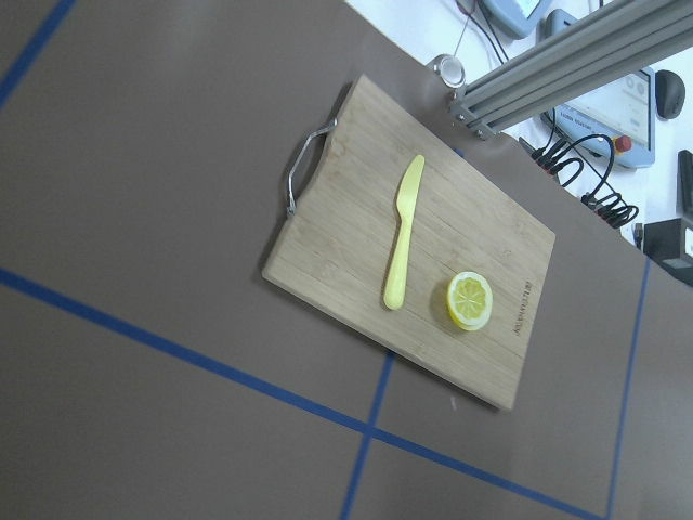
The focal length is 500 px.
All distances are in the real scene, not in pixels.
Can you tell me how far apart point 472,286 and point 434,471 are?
0.657 feet

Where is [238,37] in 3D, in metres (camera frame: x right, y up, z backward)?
(-0.103, 0.215, -0.480)

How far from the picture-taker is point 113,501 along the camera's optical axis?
1.251 feet

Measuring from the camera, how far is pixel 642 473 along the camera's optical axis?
0.708 metres

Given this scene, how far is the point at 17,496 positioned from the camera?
35.2 centimetres

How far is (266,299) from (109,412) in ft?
0.511

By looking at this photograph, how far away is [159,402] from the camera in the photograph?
40.7 cm

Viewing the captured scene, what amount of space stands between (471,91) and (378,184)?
0.547 feet

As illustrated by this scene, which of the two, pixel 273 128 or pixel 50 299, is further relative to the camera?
pixel 273 128

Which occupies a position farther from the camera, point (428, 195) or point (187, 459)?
point (428, 195)

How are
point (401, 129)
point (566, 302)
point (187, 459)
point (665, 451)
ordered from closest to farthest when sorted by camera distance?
point (187, 459) < point (401, 129) < point (566, 302) < point (665, 451)

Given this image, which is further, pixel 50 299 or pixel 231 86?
pixel 231 86

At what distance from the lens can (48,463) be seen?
1.194 feet

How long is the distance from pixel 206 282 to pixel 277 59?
0.234 meters

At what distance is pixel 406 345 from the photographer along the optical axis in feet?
1.694

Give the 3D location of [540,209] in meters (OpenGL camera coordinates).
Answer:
(0.257, 0.071, -0.668)

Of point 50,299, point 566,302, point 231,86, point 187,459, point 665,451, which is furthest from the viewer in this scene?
point 665,451

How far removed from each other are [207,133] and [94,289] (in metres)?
0.166

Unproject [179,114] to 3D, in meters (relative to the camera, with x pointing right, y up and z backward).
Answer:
(-0.148, 0.131, -0.443)

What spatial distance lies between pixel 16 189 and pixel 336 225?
264mm

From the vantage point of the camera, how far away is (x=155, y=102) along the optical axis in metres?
0.434

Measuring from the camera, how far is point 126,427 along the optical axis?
0.393m

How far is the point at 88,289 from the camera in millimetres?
391
